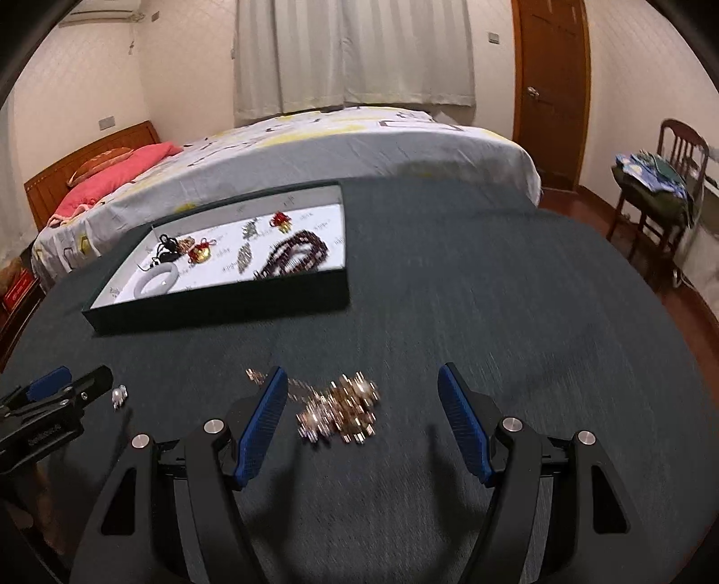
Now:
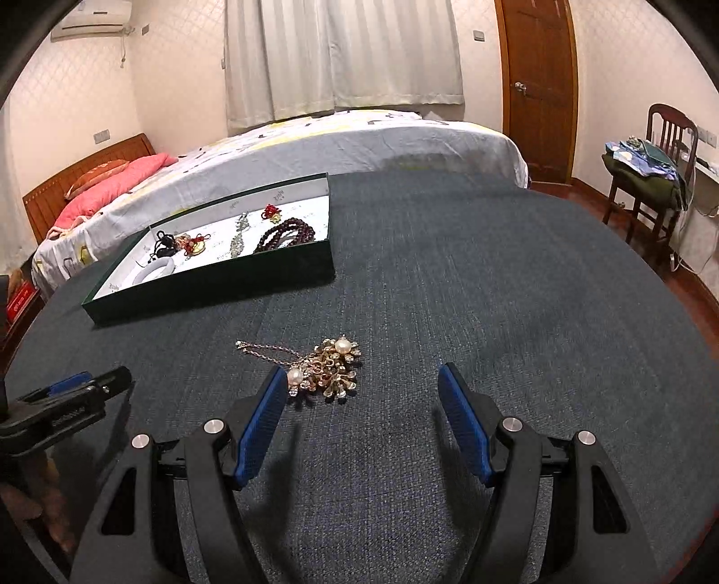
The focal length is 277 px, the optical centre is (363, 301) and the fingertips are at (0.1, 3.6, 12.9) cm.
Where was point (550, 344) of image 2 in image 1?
[563, 389]
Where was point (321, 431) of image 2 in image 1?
[339, 473]
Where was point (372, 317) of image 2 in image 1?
[389, 352]
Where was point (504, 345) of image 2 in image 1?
[520, 390]
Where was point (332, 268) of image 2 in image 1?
[347, 293]
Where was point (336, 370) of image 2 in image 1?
[354, 412]
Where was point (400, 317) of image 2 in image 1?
[417, 353]
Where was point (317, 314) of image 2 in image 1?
[332, 344]
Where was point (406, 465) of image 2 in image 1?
[421, 506]
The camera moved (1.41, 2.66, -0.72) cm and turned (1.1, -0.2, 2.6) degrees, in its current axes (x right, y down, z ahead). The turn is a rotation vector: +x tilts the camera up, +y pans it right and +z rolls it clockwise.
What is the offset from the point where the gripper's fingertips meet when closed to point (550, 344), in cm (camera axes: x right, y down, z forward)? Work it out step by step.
In image 1: (563, 389)
Lens distortion: too large to triangulate
Estimated depth ≈ 15.0 cm
Right of the camera ≈ 12.3 cm
Down from the camera ≈ 2.9 cm
From the fingertips = (right, down, depth) - fingertips = (12.3, 2.9, 15.0) - (0.1, 3.6, 12.9) = (12.2, -0.7, 2.1) cm
Would the fingertips close on that exact spot? no
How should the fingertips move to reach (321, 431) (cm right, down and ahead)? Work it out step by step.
In image 1: (339, 473)
Lens distortion: too large to triangulate
Estimated depth ≈ 13.1 cm
Right of the camera ≈ -2.2 cm
Down from the camera ≈ 6.7 cm
From the fingertips = (right, down, depth) - fingertips = (-2.2, 6.7, 13.1) - (0.1, 3.6, 12.9) = (-2.3, 3.1, 0.2) cm
Would the fingertips close on that exact spot? no
